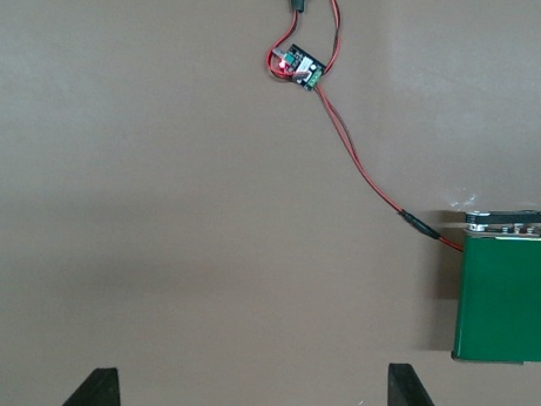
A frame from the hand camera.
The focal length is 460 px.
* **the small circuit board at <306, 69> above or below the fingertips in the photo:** Above.
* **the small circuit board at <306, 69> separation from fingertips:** 43.9 centimetres.
